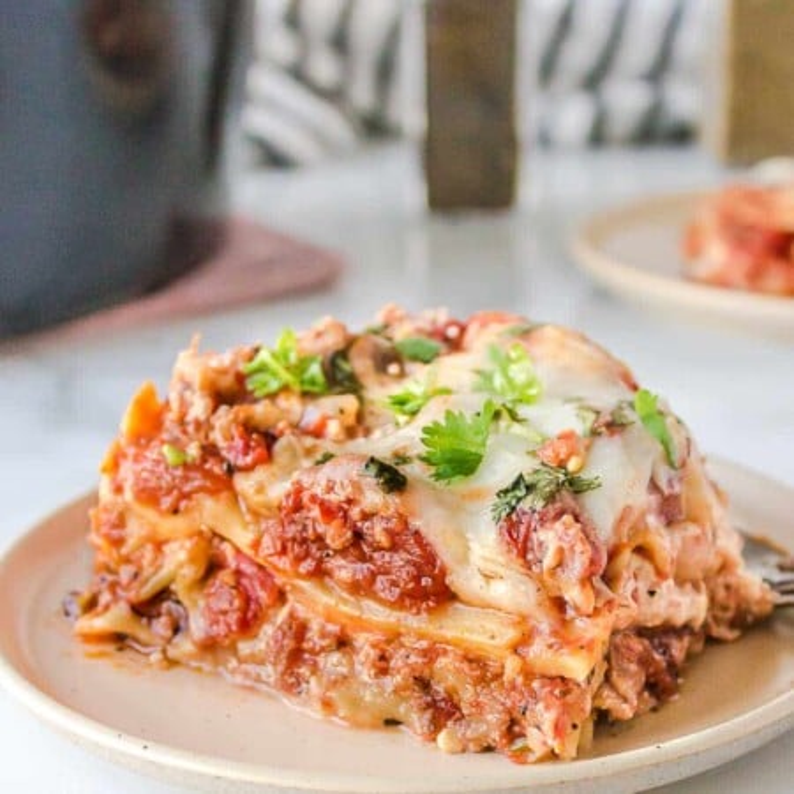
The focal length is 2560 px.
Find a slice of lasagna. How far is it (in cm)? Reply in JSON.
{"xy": [417, 530], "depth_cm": 42.5}
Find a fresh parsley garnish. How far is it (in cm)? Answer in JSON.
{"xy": [539, 489], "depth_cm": 41.7}
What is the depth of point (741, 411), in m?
0.633
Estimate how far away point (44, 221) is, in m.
0.612
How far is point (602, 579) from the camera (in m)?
0.418
